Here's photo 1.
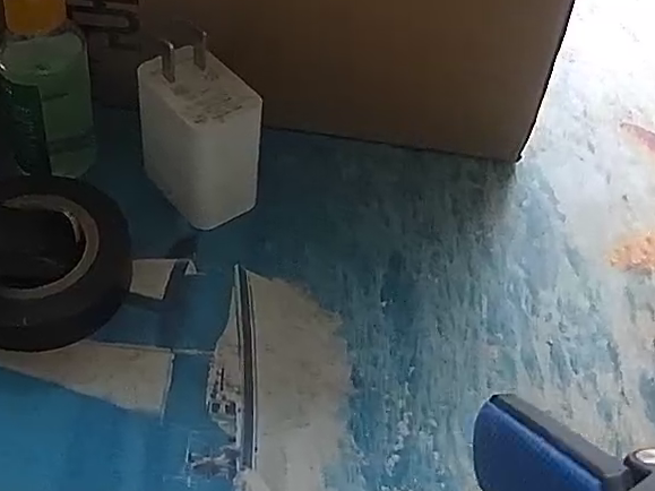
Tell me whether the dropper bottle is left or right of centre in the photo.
Left.

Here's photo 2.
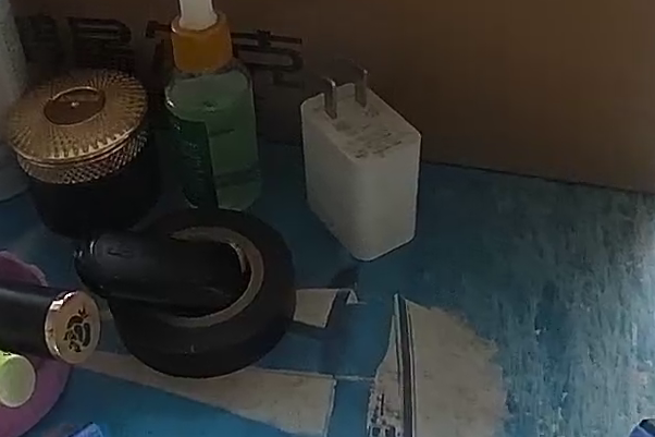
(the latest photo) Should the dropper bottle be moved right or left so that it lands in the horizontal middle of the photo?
Right.

